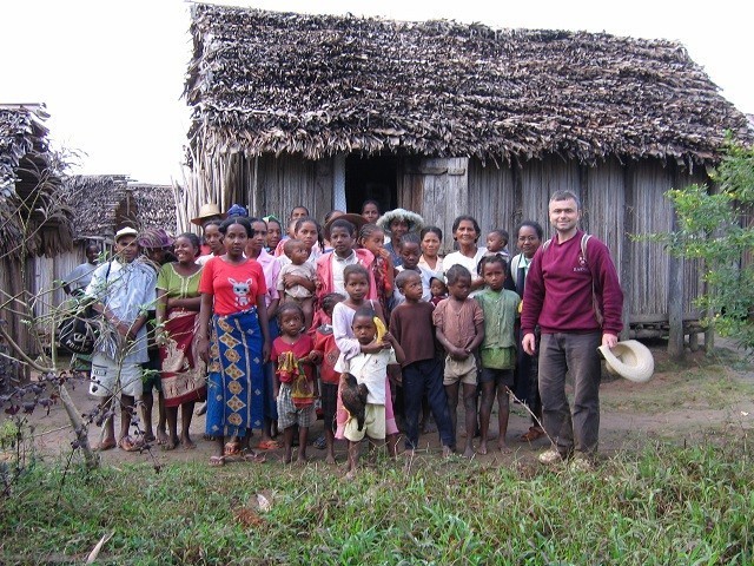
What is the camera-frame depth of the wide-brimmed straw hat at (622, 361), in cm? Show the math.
Opposite edges: (602, 357), (653, 357)
Physical size parallel to the image plane ~ 31.5 cm
Size in pixels = 653 - 602 = 51 px
Focal length ~ 730 px
Depth = focal length * physical size / size in pixels = 730 * 31.5 / 51 = 450.9 cm
